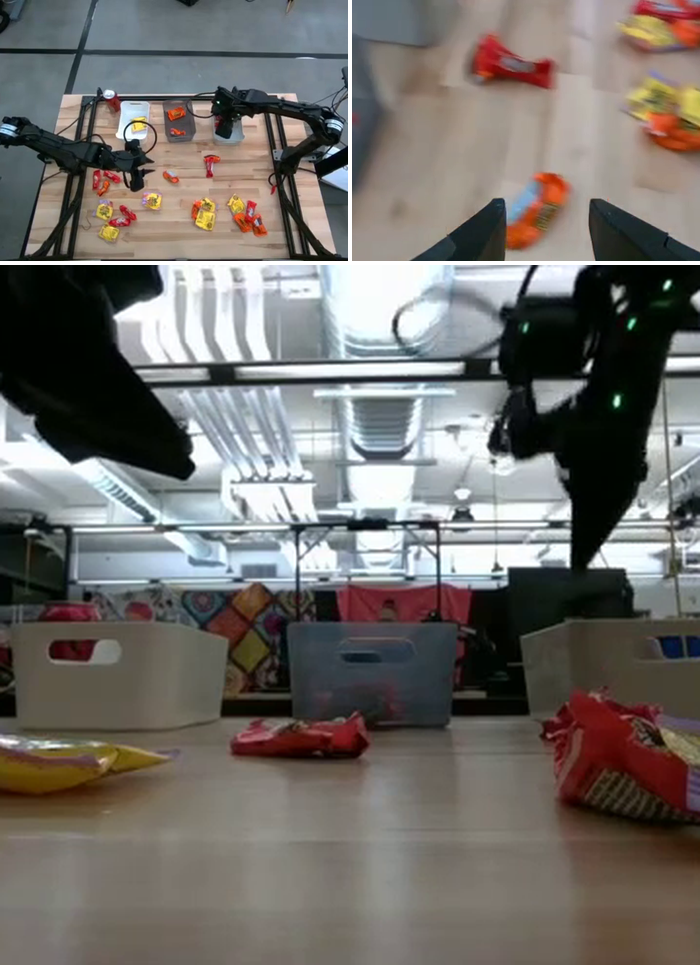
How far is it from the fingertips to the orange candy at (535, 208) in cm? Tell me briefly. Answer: About 14.7 centimetres.
